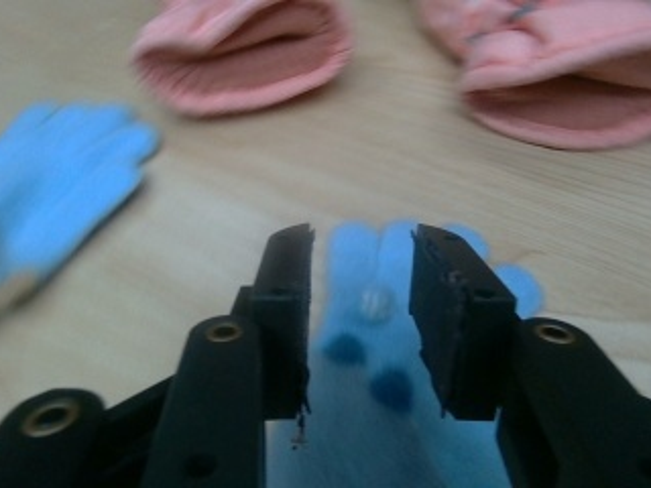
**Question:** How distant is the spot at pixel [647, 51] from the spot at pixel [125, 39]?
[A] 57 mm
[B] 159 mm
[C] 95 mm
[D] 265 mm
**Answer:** D

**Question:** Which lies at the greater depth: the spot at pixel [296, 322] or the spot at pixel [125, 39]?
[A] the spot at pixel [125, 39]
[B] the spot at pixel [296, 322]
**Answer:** A

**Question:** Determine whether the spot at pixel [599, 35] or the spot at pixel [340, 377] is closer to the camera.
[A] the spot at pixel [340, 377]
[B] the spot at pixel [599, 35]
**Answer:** A

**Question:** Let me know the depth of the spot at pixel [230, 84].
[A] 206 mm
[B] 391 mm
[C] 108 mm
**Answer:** A

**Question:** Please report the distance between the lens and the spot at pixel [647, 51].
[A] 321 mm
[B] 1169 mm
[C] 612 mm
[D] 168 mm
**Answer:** D

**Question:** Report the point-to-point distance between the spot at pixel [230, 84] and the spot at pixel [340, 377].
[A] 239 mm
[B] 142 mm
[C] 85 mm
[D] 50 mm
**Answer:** B

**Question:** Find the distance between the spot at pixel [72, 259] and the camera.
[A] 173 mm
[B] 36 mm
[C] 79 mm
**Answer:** A

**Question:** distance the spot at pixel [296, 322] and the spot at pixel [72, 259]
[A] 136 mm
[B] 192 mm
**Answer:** A

